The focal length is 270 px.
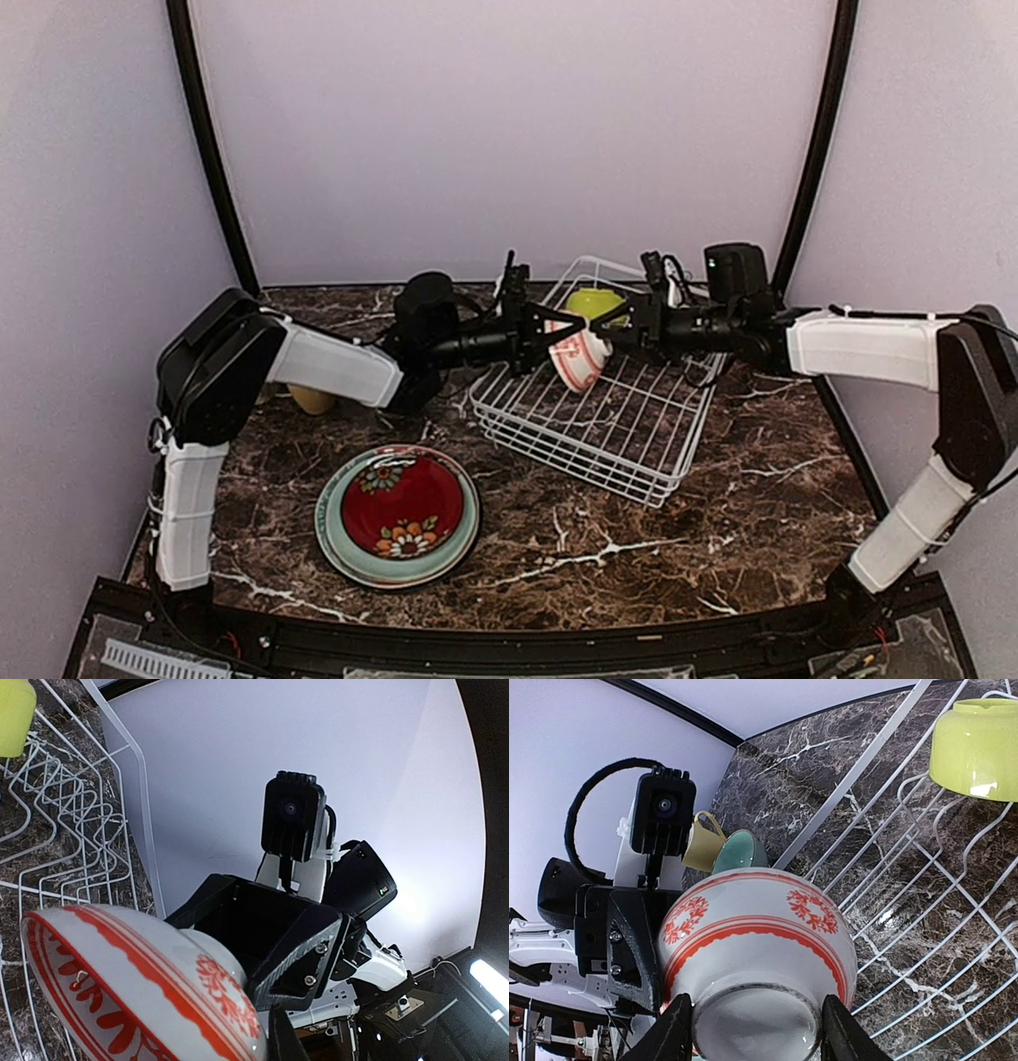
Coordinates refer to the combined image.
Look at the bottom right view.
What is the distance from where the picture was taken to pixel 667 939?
110mm

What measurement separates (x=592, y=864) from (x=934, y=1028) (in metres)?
0.792

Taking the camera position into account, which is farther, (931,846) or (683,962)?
(931,846)

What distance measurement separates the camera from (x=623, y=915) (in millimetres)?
128

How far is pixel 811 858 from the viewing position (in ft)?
1.206

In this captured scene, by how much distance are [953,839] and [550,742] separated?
33.96 inches

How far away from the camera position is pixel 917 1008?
191 millimetres

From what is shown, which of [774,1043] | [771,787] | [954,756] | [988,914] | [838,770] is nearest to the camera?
[774,1043]

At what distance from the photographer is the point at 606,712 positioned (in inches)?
23.34

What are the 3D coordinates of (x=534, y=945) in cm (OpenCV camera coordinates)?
(-29.4, 9.9, 27.1)

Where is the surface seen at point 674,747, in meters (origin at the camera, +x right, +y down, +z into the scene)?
(-0.236, -0.360, 0.716)

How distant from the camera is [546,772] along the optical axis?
0.542 m

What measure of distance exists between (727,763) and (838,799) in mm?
684

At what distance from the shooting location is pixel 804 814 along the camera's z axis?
16.12 inches

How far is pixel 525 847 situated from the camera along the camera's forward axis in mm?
549

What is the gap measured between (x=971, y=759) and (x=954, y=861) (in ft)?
0.380

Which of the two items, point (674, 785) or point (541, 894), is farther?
point (541, 894)
